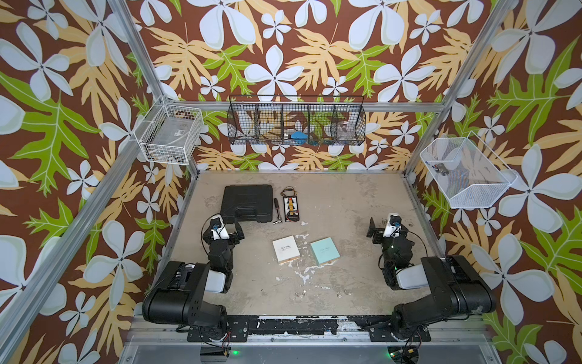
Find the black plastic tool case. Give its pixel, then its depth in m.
(240, 202), 1.035 m
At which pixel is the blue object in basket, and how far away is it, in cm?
(300, 137), 96.5 cm
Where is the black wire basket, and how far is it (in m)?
(256, 119), 0.984 m
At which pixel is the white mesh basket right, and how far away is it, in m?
(469, 174), 0.833 m
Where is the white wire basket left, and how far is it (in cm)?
(168, 133), 86.1 cm
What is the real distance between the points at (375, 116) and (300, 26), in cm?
49.1
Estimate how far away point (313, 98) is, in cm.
94.3
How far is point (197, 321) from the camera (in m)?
0.531
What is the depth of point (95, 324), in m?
0.615
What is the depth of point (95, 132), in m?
0.622
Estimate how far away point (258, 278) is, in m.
0.873
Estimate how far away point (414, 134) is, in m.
1.085
